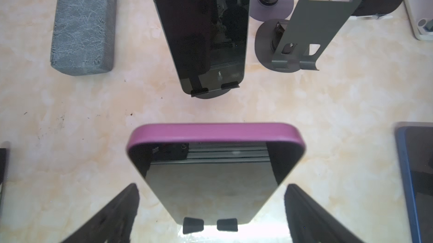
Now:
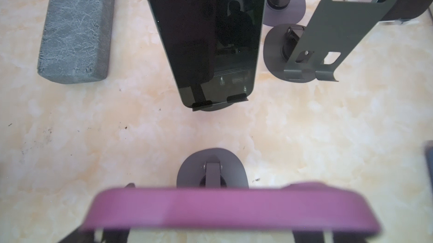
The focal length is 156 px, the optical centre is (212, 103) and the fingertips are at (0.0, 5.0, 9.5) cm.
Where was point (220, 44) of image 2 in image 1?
[216, 38]
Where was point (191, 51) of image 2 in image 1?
[190, 44]
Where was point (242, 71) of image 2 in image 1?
[239, 64]
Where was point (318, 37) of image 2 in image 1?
[300, 31]
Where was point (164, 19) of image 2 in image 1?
[166, 14]
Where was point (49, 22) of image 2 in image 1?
[58, 19]
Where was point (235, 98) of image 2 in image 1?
[228, 85]
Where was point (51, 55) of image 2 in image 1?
[63, 49]
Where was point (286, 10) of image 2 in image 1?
[276, 6]
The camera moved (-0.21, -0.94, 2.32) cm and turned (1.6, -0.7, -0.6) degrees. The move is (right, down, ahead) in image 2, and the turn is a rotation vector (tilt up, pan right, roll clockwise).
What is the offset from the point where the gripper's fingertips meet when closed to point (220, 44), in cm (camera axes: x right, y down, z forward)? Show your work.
In image 1: (216, 38)
Lens distortion: small
Corrected for the turn = (216, 38) rotated by (-1.6, 0.7, 0.6) degrees = (219, 43)
Disparity in x = 219 - 220 = -1 px, too small to triangulate
Depth ≈ 11.2 cm
Right of the camera = (x - centre x) · depth / focal length = (220 - 212) · 11.2 / 156 = 0.6 cm
Down from the camera = (y - centre y) · depth / focal length = (44 - 103) · 11.2 / 156 = -4.2 cm
From the fingertips = (right, down, depth) - fingertips = (0.6, -4.2, 11.2) - (0.0, 5.0, 9.5) = (0.6, -9.2, 1.7) cm
If I closed now, would that point be between the fingertips? no
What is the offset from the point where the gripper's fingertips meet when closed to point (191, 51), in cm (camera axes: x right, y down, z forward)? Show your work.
In image 1: (190, 44)
Lens distortion: small
Corrected for the turn = (190, 44) rotated by (-1.6, 0.7, 0.6) degrees = (193, 49)
Disparity in x = 193 - 191 = 2 px, too small to triangulate
Depth ≈ 11.3 cm
Right of the camera ≈ -1.5 cm
Down from the camera ≈ -3.6 cm
From the fingertips = (right, down, depth) - fingertips = (-1.5, -3.6, 11.3) - (0.0, 5.0, 9.5) = (-1.5, -8.6, 1.8) cm
If I closed now, would that point be between the fingertips? no
